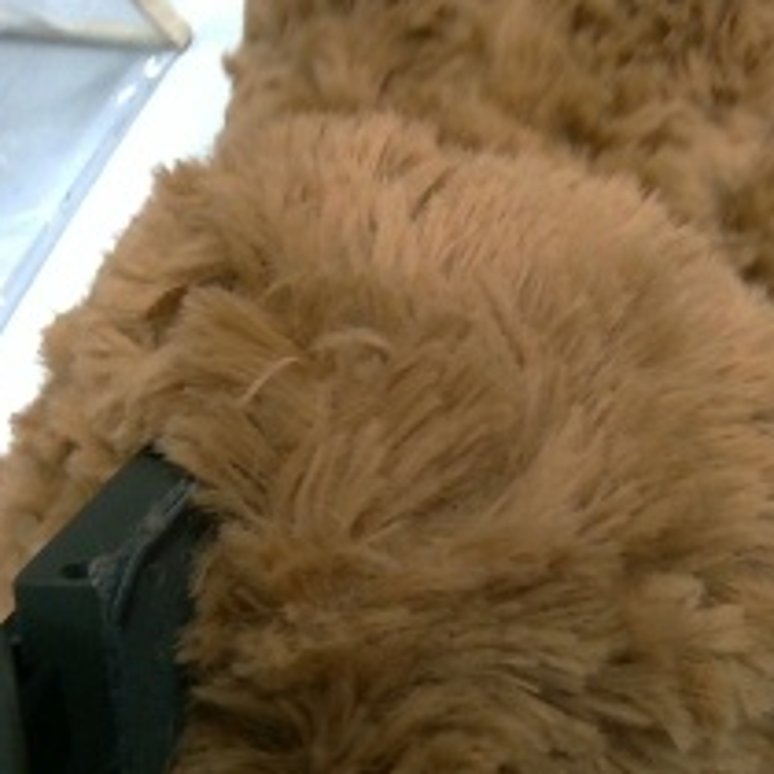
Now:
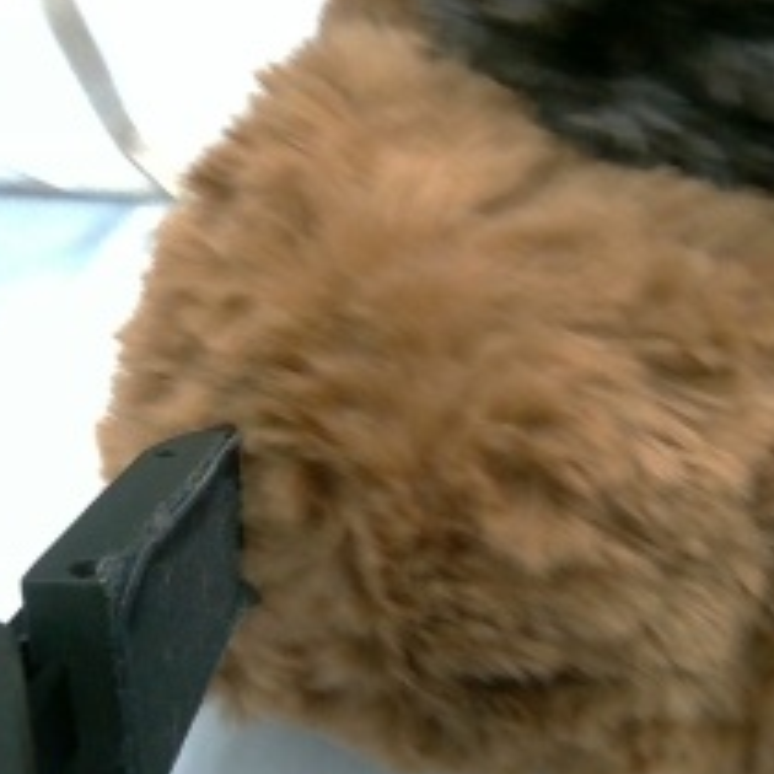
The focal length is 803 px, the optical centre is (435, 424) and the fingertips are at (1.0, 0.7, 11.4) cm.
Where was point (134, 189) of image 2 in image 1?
[142, 36]
